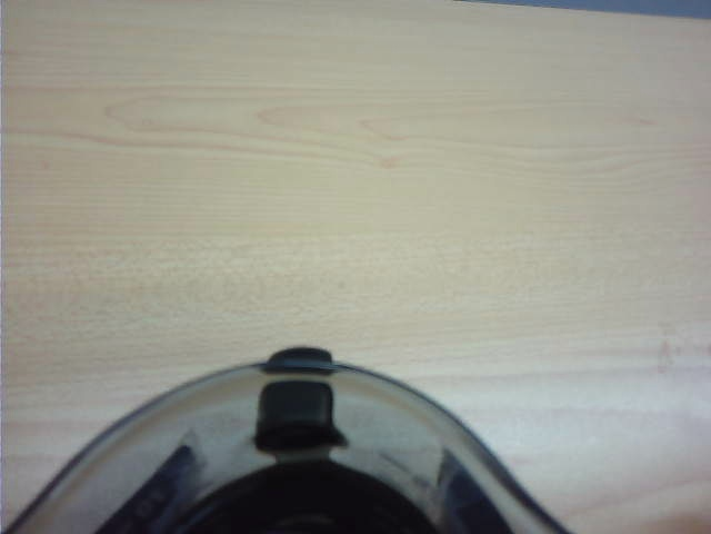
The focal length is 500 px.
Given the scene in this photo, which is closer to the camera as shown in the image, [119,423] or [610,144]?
[119,423]

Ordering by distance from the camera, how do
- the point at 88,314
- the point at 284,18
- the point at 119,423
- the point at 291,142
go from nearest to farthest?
the point at 119,423 → the point at 88,314 → the point at 291,142 → the point at 284,18

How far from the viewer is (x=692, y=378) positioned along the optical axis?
15.9 cm

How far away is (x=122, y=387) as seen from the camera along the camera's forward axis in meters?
0.13

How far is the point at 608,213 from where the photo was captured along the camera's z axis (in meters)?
0.22

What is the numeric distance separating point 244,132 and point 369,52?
124 millimetres

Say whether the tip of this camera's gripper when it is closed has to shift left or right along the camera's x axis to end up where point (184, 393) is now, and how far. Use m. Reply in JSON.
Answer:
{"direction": "left", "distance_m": 0.038}

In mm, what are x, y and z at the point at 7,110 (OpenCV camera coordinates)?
(-154, -68, 217)

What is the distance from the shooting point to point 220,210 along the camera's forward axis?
188mm

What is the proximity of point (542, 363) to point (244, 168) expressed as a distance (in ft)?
0.45

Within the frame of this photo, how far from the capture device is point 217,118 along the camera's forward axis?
23.4 centimetres

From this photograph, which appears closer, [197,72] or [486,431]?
[486,431]

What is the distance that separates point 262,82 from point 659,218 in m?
0.20

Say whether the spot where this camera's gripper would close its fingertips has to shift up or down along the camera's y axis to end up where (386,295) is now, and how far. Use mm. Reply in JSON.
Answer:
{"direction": "up", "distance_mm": 29}

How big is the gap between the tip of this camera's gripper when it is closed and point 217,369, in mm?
56

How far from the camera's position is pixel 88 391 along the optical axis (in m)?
0.13

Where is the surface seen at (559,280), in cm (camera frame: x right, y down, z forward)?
(7.1, 0.5, 18.4)

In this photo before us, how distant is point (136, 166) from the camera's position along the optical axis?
20.1cm

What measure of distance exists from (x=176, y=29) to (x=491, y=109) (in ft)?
0.62

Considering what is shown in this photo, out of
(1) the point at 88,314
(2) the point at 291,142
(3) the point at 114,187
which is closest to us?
(1) the point at 88,314

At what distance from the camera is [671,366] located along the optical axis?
0.16 m

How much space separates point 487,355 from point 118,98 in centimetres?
20.2

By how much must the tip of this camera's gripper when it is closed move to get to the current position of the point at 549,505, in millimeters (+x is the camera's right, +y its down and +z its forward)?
(54, 20, 29)

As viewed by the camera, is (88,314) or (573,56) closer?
(88,314)

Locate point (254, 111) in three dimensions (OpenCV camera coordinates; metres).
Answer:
(-0.053, -0.075, 0.243)

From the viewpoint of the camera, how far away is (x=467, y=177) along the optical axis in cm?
22.5

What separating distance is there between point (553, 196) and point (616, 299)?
2.41 inches
